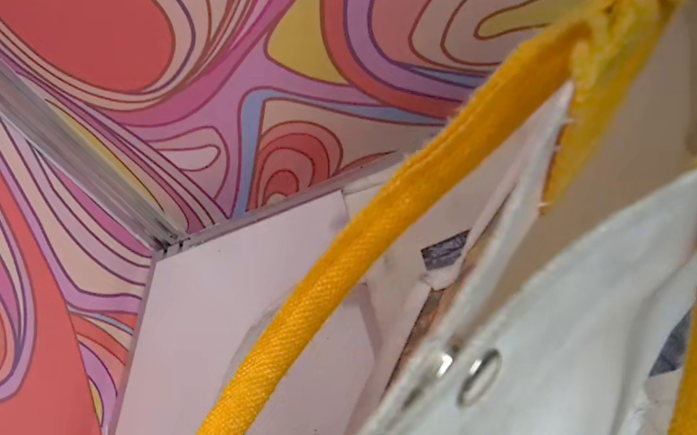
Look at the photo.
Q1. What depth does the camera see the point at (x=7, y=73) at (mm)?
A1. 682 mm

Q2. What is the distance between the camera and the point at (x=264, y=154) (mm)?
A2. 772 mm

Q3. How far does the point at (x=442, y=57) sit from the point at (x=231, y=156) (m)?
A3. 0.272 m

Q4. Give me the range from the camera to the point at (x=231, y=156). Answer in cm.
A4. 77.7 cm

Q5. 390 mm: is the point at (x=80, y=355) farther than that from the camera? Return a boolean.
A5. true

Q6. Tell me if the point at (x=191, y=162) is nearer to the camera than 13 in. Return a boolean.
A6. false

